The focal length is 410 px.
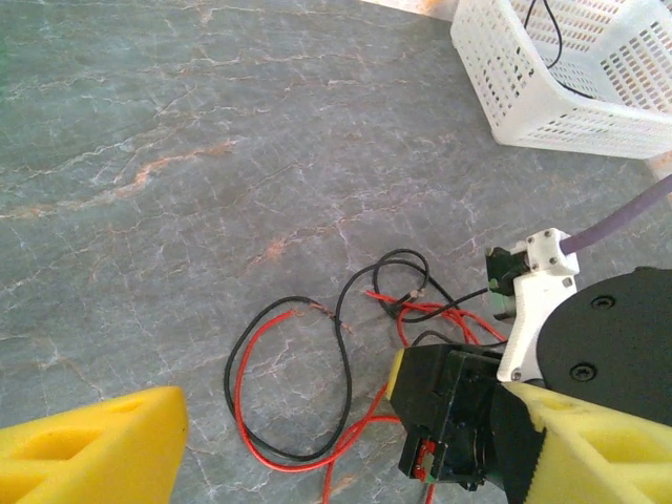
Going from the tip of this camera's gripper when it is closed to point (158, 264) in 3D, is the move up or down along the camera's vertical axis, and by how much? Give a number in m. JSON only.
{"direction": "up", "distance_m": 0.027}

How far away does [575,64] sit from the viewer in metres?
0.625

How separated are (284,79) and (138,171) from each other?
0.577 feet

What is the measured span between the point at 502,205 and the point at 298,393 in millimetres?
294

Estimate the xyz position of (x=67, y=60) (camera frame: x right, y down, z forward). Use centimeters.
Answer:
(-21.2, -15.5, 33.0)

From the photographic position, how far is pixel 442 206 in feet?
1.321

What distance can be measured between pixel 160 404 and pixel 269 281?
8.81 inches

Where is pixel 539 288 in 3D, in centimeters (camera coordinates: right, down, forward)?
(10.3, 1.7, 20.3)

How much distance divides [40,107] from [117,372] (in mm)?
208

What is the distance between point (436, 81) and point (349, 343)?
34.9 centimetres

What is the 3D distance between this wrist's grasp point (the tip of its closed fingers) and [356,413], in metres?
0.208

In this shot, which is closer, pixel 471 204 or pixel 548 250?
pixel 548 250

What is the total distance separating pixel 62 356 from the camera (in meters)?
0.241

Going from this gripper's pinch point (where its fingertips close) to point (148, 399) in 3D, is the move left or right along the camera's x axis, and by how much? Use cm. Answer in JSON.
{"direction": "left", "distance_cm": 3.8}

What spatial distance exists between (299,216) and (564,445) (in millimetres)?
289

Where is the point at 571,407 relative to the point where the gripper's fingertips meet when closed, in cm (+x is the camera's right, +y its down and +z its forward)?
(4.4, -0.6, -1.7)

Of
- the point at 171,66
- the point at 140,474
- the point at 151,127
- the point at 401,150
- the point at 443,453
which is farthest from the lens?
the point at 401,150

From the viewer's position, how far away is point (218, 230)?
0.311 meters

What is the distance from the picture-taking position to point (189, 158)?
12.96 inches

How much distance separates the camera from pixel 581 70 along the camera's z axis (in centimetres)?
62.2

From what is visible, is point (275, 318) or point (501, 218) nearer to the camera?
point (275, 318)

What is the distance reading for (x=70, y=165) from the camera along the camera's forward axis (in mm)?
293

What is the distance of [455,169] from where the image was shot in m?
0.434

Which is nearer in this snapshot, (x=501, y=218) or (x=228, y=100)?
(x=228, y=100)

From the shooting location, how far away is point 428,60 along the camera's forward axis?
0.506 m

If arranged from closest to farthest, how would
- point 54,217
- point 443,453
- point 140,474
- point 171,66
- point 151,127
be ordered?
point 140,474 → point 443,453 → point 54,217 → point 151,127 → point 171,66

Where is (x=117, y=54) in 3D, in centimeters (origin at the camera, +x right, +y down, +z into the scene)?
(-18.3, -17.0, 35.0)
